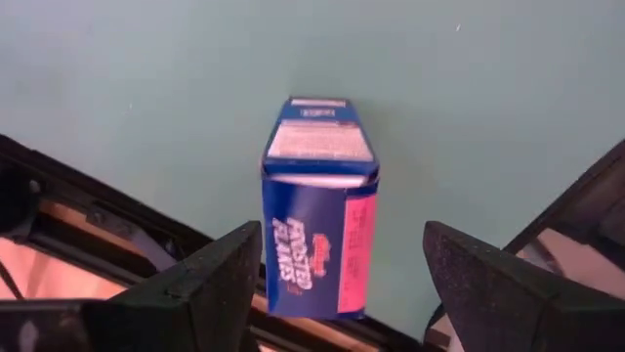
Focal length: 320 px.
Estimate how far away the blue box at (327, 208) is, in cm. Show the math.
Actual size: about 3.8 cm
Opposite edges: (263, 205), (375, 211)
Size in the image = sqrt((375 - 263)^2 + (211 - 205)^2) = 112 px
Depth = focal length * actual size / size in the image = 320 * 3.8 / 112 = 10.9 cm
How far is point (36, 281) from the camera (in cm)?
25.5
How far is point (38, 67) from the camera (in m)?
0.185
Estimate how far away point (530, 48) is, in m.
0.193
